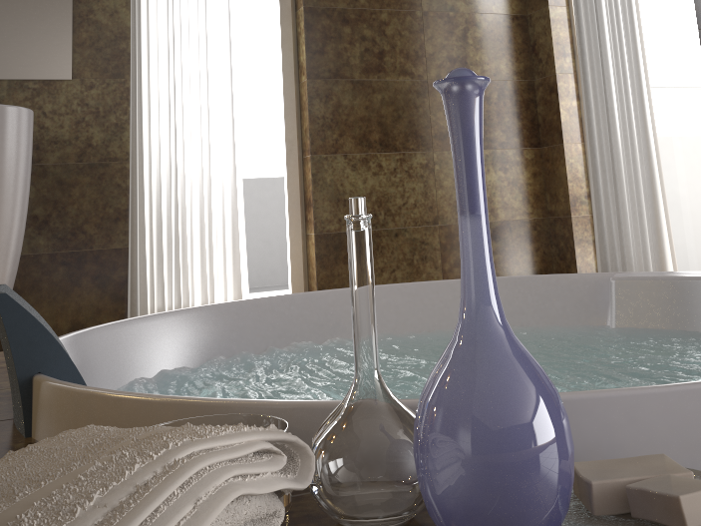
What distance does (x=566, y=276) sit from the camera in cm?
261

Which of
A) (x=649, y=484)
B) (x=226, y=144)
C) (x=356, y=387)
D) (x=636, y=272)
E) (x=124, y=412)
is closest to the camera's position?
(x=649, y=484)

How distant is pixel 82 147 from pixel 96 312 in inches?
26.6

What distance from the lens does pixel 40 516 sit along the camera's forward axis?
23.4 inches

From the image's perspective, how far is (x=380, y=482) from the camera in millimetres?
843

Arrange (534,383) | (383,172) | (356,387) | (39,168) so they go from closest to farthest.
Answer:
(534,383)
(356,387)
(39,168)
(383,172)

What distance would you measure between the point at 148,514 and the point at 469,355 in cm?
29

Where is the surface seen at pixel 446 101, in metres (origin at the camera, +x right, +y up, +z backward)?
(0.09, 0.14, -0.78)

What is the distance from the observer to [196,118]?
12.4ft

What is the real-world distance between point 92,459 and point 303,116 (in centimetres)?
341

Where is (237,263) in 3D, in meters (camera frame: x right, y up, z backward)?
(-0.48, 0.01, -3.85)

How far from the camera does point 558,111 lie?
14.1 feet

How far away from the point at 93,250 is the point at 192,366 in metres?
1.62

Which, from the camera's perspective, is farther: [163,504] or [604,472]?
[604,472]

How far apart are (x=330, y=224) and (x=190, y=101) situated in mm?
852

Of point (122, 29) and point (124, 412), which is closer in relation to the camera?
point (124, 412)

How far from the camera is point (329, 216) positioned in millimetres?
4055

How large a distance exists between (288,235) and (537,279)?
1.70 meters

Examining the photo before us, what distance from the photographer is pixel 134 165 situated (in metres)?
3.68

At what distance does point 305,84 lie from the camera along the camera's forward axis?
402 cm

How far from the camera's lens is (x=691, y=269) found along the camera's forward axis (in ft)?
14.0

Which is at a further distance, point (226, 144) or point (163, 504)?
point (226, 144)

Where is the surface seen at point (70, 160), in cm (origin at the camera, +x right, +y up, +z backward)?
(-117, 42, -364)
